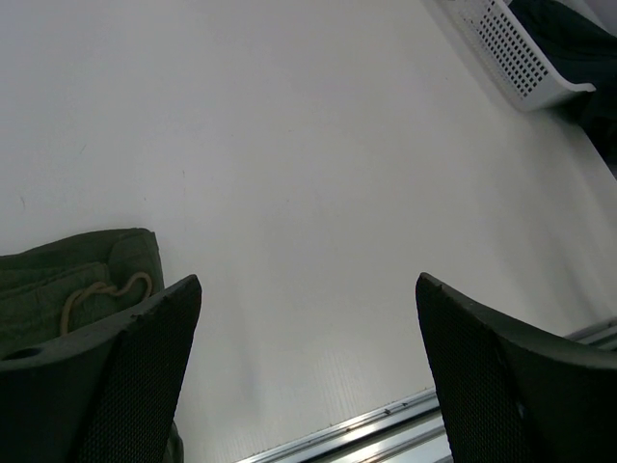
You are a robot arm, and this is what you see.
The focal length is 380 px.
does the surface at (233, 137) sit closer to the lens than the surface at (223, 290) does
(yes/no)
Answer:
No
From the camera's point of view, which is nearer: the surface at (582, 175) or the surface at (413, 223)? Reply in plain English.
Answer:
The surface at (413, 223) is closer to the camera.
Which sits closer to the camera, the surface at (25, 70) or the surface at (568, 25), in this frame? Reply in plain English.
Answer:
That's the surface at (25, 70).
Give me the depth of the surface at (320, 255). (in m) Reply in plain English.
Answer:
Roughly 0.479 metres.
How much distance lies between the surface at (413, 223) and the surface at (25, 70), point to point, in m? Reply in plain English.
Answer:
0.523 metres or so.
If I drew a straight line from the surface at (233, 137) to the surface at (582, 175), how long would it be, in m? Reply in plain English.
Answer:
Around 0.639 metres.
